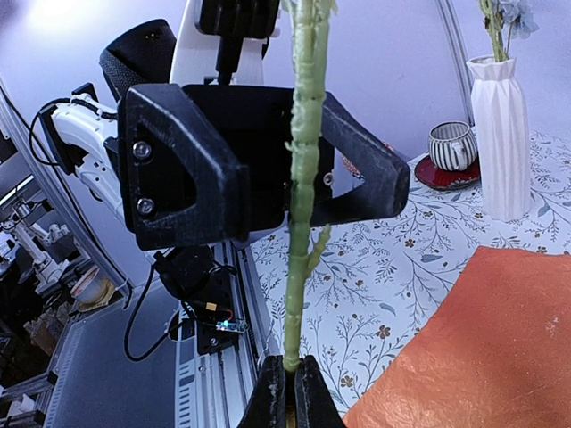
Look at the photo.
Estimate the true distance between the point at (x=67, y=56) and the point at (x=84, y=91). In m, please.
0.234 m
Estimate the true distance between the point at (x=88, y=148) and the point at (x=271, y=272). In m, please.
0.363 m
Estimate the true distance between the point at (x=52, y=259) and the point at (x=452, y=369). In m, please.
1.377 m
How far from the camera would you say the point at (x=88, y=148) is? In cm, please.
30.5 cm
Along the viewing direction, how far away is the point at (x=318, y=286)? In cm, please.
45.9 cm
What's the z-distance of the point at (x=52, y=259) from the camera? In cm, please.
100.1 cm
